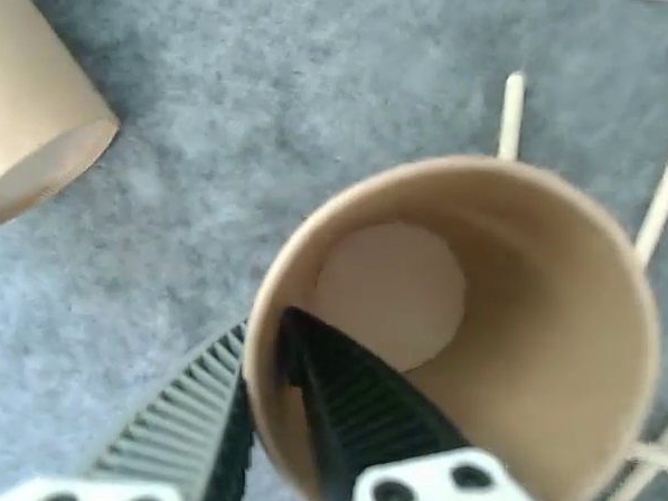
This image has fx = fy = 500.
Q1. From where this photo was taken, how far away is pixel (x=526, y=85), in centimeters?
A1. It's 17.5cm away.

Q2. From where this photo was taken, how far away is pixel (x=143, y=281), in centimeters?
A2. It's 18.1cm away.

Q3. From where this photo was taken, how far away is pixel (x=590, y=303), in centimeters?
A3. It's 11.6cm away.

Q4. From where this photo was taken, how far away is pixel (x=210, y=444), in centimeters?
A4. It's 8.4cm away.

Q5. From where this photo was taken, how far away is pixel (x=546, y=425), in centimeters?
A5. It's 12.2cm away.

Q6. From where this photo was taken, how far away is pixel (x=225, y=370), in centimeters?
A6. It's 10.2cm away.

